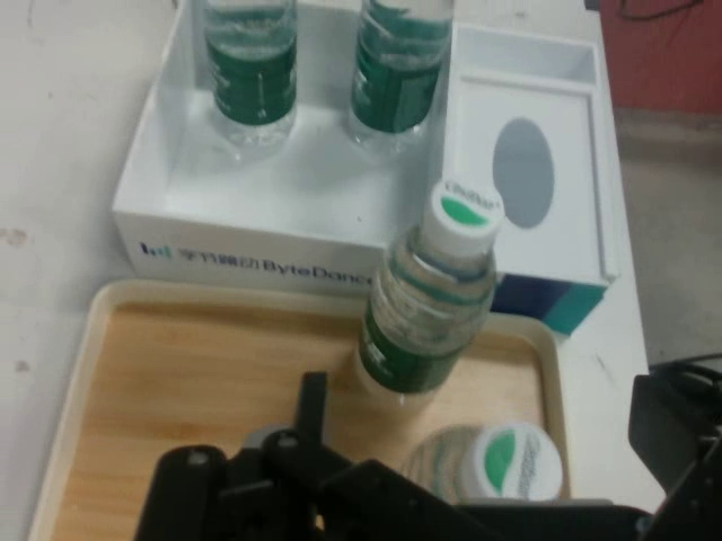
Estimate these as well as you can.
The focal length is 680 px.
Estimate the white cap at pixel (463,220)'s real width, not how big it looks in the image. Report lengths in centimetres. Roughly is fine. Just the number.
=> 3
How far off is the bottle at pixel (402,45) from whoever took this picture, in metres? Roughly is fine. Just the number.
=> 0.43
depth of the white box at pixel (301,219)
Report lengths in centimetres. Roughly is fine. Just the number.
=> 48
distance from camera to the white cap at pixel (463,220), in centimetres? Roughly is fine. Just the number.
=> 27
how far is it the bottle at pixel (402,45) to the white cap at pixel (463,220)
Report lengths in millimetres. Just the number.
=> 198
